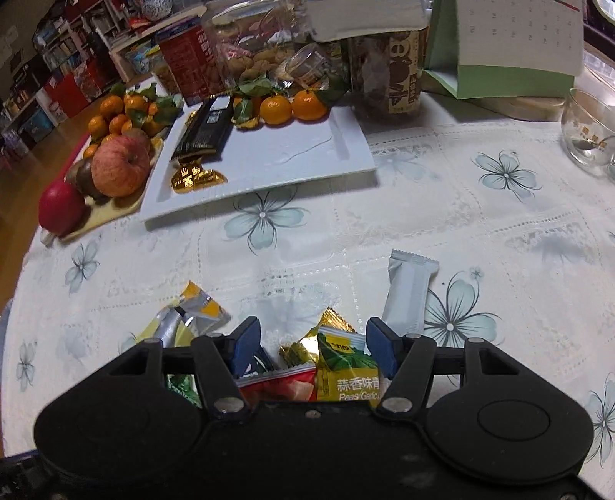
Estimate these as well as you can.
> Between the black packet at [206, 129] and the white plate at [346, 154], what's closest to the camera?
The white plate.
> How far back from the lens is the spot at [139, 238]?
27.8 centimeters.
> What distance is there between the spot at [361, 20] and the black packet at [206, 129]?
22.8 centimeters.
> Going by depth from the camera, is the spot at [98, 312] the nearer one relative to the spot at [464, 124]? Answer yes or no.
Yes.
